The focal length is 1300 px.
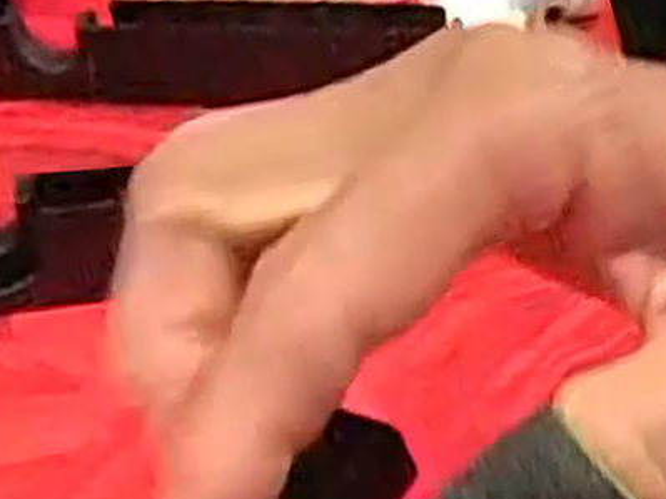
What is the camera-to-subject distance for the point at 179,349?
0.655ft

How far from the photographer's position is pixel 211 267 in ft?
0.655

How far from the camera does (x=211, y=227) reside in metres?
0.200

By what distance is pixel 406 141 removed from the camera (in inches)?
7.33

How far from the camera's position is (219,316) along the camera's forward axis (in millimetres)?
199

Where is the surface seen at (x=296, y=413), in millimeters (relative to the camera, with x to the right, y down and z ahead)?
(-4, 22, 176)

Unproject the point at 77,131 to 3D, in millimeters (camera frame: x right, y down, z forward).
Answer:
(-81, -39, 460)

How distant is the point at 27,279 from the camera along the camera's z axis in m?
0.376

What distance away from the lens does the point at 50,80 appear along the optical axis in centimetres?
47.3

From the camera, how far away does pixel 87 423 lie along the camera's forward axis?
331 millimetres

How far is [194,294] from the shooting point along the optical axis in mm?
200

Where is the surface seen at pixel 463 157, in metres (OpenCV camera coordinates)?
(0.018, -0.013, 0.182)
